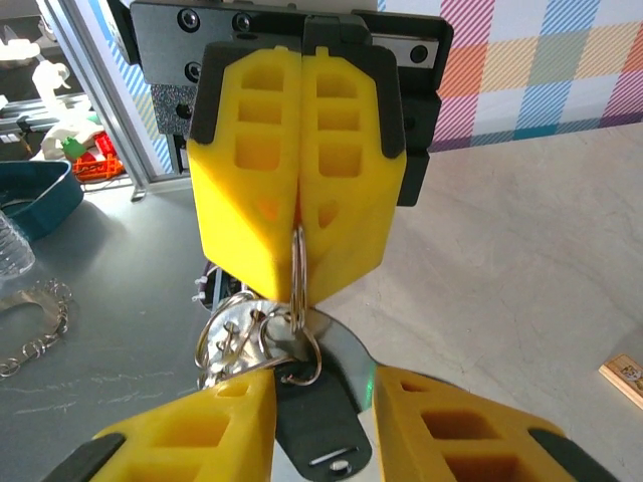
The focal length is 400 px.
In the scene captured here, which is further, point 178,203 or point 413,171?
point 178,203

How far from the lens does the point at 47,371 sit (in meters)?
0.479

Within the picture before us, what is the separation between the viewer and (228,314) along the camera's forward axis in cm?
10.4

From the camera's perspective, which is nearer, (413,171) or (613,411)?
(413,171)

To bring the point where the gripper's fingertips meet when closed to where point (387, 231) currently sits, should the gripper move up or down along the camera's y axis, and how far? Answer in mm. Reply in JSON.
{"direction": "up", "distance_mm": 38}

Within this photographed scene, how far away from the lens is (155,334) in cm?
50.1

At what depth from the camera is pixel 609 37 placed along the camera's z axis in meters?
0.674

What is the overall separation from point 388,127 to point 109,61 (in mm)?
680

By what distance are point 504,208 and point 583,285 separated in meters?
0.163

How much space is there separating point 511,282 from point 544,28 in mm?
455

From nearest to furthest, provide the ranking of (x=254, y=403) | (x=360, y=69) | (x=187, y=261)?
(x=254, y=403) → (x=360, y=69) → (x=187, y=261)

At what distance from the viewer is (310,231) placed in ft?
0.265

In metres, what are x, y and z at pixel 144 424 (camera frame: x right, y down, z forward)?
(-0.029, 0.031, 0.067)

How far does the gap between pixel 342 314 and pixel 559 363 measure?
24.2 centimetres

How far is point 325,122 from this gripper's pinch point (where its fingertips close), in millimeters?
65

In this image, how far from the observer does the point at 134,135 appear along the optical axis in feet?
2.307

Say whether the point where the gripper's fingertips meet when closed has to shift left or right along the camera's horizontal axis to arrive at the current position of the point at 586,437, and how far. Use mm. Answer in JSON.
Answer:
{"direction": "right", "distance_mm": 249}

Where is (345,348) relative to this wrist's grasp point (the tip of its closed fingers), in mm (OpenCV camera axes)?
(5, -10, 1)

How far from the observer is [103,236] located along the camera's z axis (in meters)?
0.657

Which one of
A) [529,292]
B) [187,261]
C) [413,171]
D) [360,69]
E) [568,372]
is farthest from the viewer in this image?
[187,261]

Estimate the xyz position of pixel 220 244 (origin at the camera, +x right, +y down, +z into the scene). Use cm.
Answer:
(-2.3, 0.0, 9.4)

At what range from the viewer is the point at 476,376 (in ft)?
1.371

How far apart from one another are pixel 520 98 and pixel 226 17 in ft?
2.523

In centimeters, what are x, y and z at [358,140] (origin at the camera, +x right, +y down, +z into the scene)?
(1.0, -2.4, 9.2)

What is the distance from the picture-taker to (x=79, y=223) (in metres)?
0.690

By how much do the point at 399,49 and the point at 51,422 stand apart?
51.2 centimetres

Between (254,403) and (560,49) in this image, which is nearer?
(254,403)
